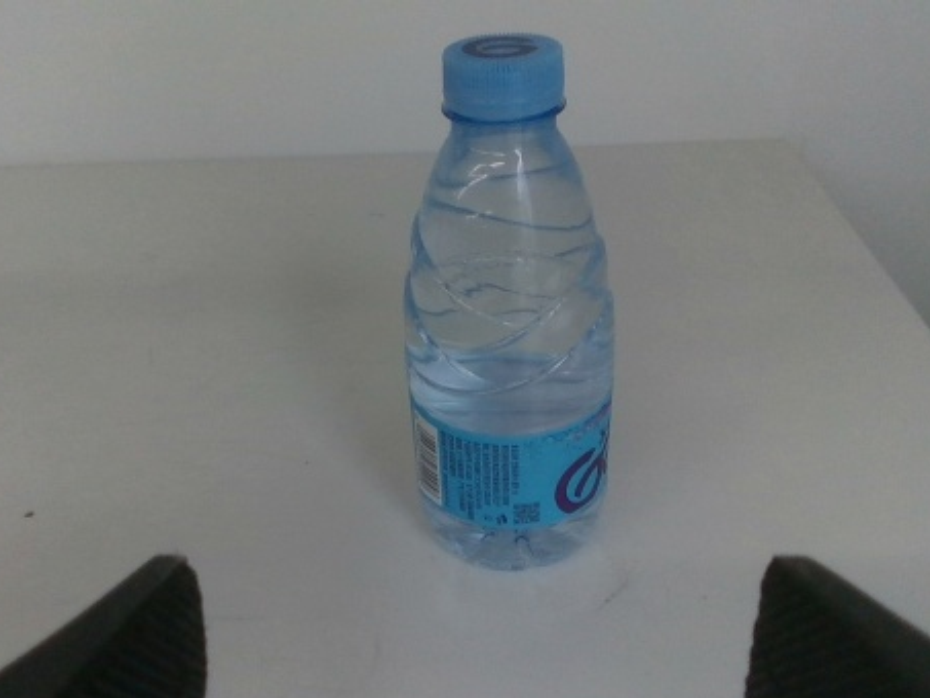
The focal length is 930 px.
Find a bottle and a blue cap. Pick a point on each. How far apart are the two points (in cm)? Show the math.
Bottle: pixel (506, 288), depth ≈ 25.1 cm
Blue cap: pixel (501, 64), depth ≈ 22.5 cm
Offset in the image plane ≈ 5.2 cm
Depth offset = 25.1 - 22.5 = 2.6 cm
Distance = √(offset in the image plane² + depth offset²) = √(5.2² + 2.6²) = 5.8 cm
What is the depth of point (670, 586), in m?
0.30
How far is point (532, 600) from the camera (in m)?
0.30
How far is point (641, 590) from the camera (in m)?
0.30
